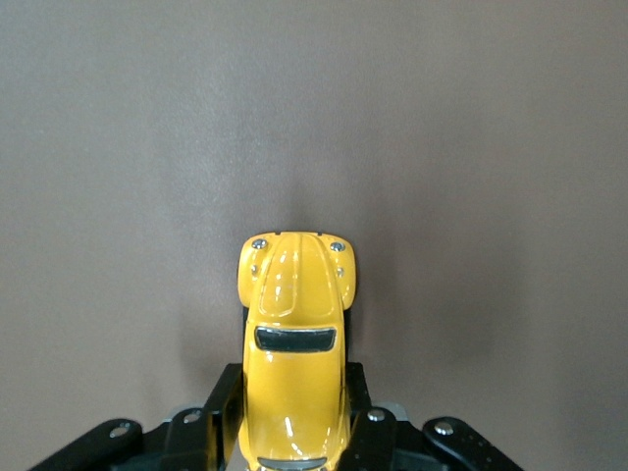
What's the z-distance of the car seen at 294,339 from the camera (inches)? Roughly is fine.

5 in from the camera.

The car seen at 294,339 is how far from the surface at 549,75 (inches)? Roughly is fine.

Somewhere around 6 in.

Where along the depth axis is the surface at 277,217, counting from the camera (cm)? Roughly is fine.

Close to 17 cm.

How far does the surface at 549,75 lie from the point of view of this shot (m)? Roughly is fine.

Close to 0.17 m.

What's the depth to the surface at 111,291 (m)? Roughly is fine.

It's about 0.17 m away.

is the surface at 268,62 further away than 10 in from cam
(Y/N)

N

